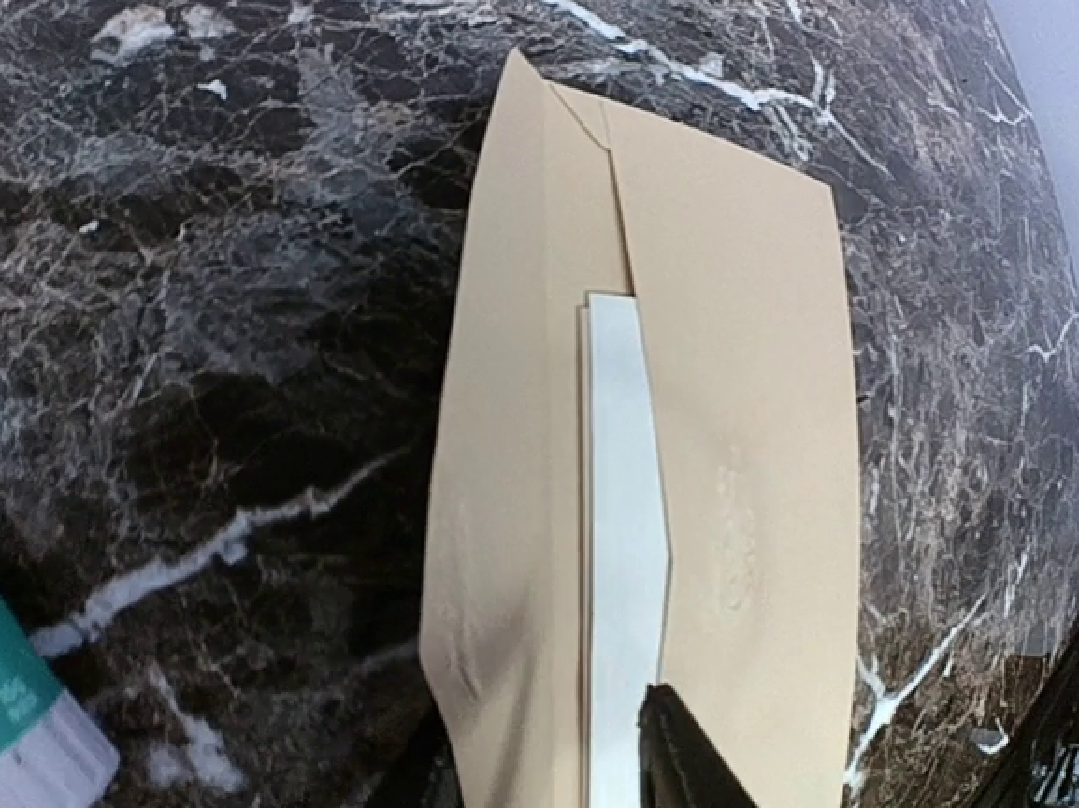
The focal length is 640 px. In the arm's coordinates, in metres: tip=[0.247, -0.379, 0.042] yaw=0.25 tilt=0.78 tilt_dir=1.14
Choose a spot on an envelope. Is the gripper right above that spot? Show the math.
Envelope: pixel (604, 204)
Going straight down, the gripper lands at: (487, 676)
Error right in the picture ≈ 0.031 m
Error up in the picture ≈ 0.100 m
Picture right, in the arm's axes = (cos(yaw), sin(yaw)) = (cos(0.25), sin(0.25)) = (0.969, 0.247)
Picture up, in the arm's axes = (-sin(yaw), cos(yaw)) = (-0.247, 0.969)
Move = error right × picture right + error up × picture up = 0.031 × (0.969, 0.247) + 0.100 × (-0.247, 0.969) = (0.005, 0.105) m
New position = tip + move = (0.247, -0.379) + (0.005, 0.105) = (0.252, -0.274) m
Length of the move = √(0.005² + 0.105²) = 0.105 m
Lined up (within 0.02 m)? 0.105 ≥ 0.02, so no
